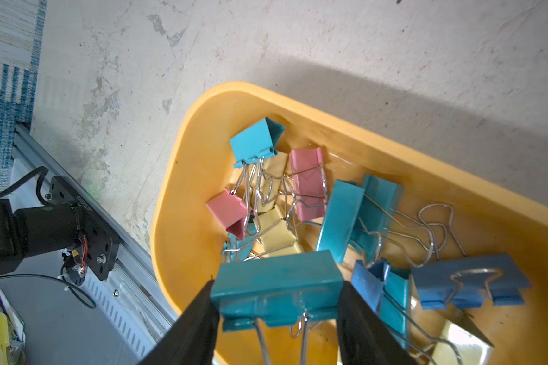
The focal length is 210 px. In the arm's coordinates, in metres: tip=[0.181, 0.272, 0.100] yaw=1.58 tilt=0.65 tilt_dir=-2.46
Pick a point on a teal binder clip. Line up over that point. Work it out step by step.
Teal binder clip: pixel (277, 278)
Where the gripper would land: (279, 295)
Error right in the image ≈ 0.005 m
Error up in the image ≈ 0.012 m
Image right, in the arm's axes = (cos(yaw), sin(yaw)) = (cos(1.58), sin(1.58)) = (-0.009, 1.000)
Image up, in the arm's axes = (-sin(yaw), cos(yaw)) = (-1.000, -0.009)
Move = error right * image right + error up * image up = 0.005 * (-0.009, 1.000) + 0.012 * (-1.000, -0.009) = (-0.012, 0.005) m
New position = tip + move = (0.181, 0.272) + (-0.012, 0.005) = (0.169, 0.277) m
Distance to move = sqrt((-0.012)^2 + 0.005^2) = 0.013 m
Already lined up (within 0.02 m)? 0.013 < 0.02, so yes
